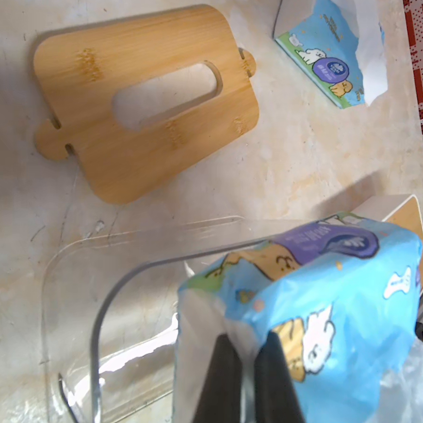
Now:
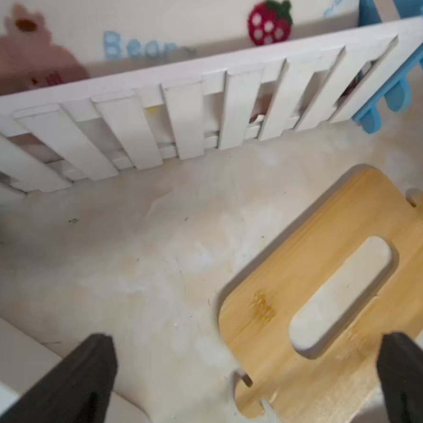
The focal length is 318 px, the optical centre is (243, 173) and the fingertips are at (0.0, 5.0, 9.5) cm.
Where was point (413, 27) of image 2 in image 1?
out of view
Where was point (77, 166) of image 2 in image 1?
out of view
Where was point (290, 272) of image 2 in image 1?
[126, 49]
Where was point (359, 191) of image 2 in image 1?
[204, 21]
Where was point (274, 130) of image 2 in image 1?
out of view
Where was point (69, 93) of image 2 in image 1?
out of view
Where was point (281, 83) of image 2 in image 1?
out of view
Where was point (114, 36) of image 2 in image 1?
out of view
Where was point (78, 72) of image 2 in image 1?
out of view
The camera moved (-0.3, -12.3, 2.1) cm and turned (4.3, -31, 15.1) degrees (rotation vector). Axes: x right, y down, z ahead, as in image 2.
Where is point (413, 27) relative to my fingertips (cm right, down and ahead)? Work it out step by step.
Match in image 1: out of view, so can't triangulate
Depth ≈ 17.0 cm
Right of the camera ≈ 9.1 cm
Down from the camera ≈ -7.3 cm
Offset = (right, down, depth) - fingertips = (9.1, -7.3, 17.0) - (0.0, 5.0, 9.5) = (9.1, -12.3, 7.5) cm
Is that point where the fingertips would close? no
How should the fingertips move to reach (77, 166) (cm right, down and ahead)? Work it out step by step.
Match in image 1: out of view, so can't triangulate
Depth ≈ 19.4 cm
Right of the camera = (x - centre x) × depth / focal length = (77 - 243) × 19.4 / 318 = -10.1 cm
Down from the camera = (y - centre y) × depth / focal length = (166 - 173) × 19.4 / 318 = -0.4 cm
Offset = (right, down, depth) - fingertips = (-10.1, -0.4, 19.4) - (0.0, 5.0, 9.5) = (-10.1, -5.4, 9.9) cm
Is that point where the fingertips would close? no
